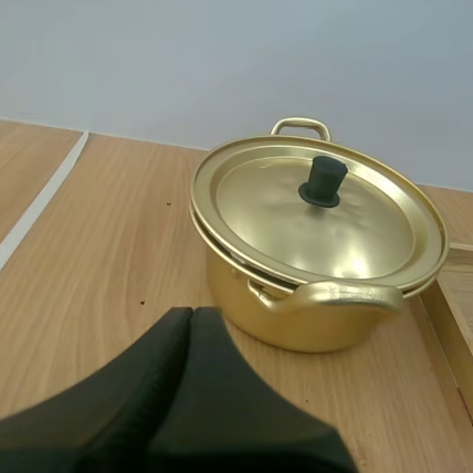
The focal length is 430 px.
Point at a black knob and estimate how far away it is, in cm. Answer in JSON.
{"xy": [325, 180], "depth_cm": 27.2}
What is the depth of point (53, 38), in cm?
41.9
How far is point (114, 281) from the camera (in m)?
0.30
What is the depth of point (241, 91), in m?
0.45
